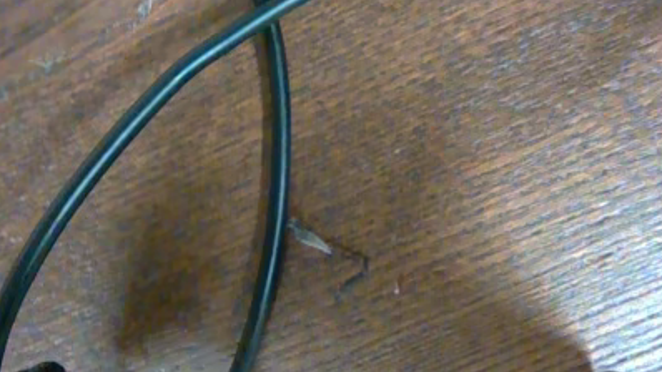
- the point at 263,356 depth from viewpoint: 104 mm
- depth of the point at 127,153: 105 mm
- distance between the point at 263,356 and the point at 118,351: 30 mm
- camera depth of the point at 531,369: 99 mm
